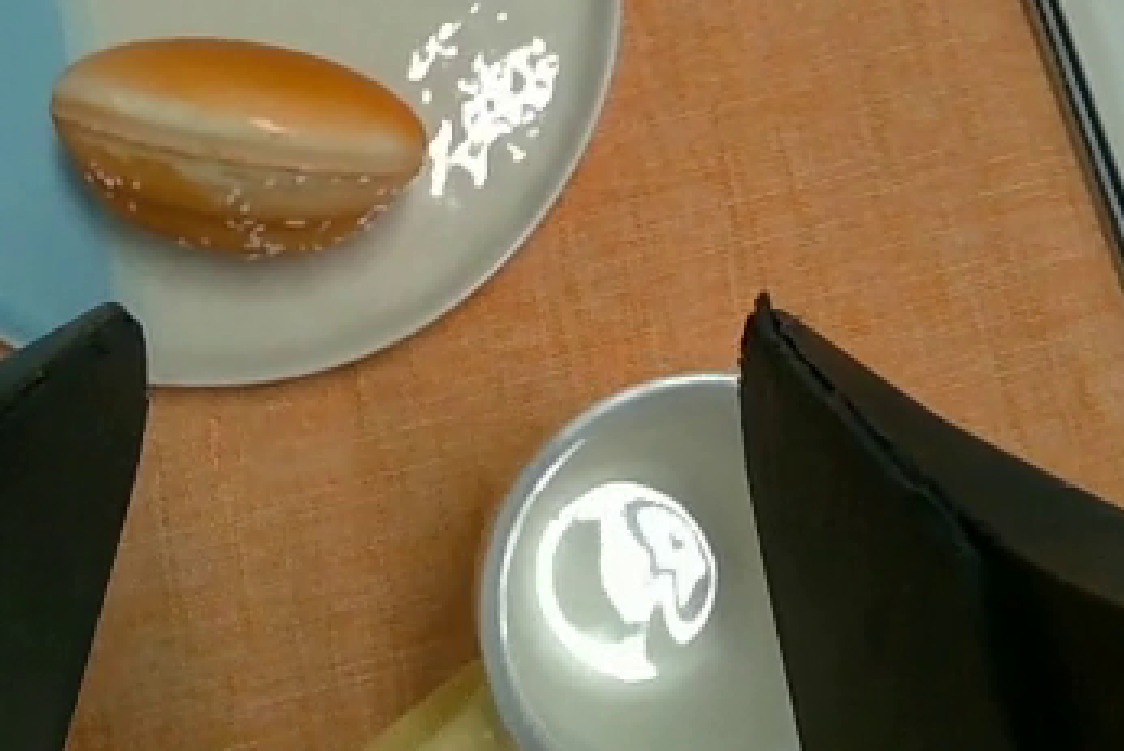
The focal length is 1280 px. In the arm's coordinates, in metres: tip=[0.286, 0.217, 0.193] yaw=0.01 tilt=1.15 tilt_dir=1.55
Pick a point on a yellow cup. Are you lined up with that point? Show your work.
Yellow cup: at (628, 684)
Going straight down, the gripper lands at: (417, 446)
Error right in the picture: about 0.050 m
Error up in the picture: about -0.055 m
Picture right, in the arm's axes = (cos(yaw), sin(yaw)) = (cos(0.01), sin(0.01)) = (1.000, 0.010)
Picture up, in the arm's axes = (-sin(yaw), cos(yaw)) = (-0.010, 1.000)
Move = error right * picture right + error up * picture up = 0.050 * (1.000, 0.010) + (-0.055) * (-0.010, 1.000) = (0.051, -0.054) m
New position = tip + move = (0.286, 0.217) + (0.051, -0.054) = (0.337, 0.163) m
Length of the move = sqrt(0.051^2 + (-0.054)^2) = 0.074 m
Lined up (within 0.02 m)? 0.074 >= 0.02, so no
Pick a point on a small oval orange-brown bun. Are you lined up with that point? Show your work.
Small oval orange-brown bun: at (222, 144)
Going straight down, the gripper lands at: (417, 446)
Error right in the picture: about -0.045 m
Error up in the picture: about 0.059 m
Picture right, in the arm's axes = (cos(yaw), sin(yaw)) = (cos(0.01), sin(0.01)) = (1.000, 0.010)
Picture up, in the arm's axes = (-sin(yaw), cos(yaw)) = (-0.010, 1.000)
Move = error right * picture right + error up * picture up = -0.045 * (1.000, 0.010) + 0.059 * (-0.010, 1.000) = (-0.046, 0.059) m
New position = tip + move = (0.286, 0.217) + (-0.046, 0.059) = (0.240, 0.276) m
Length of the move = sqrt((-0.046)^2 + 0.059^2) = 0.075 m
Lined up (within 0.02 m)? 0.075 >= 0.02, so no
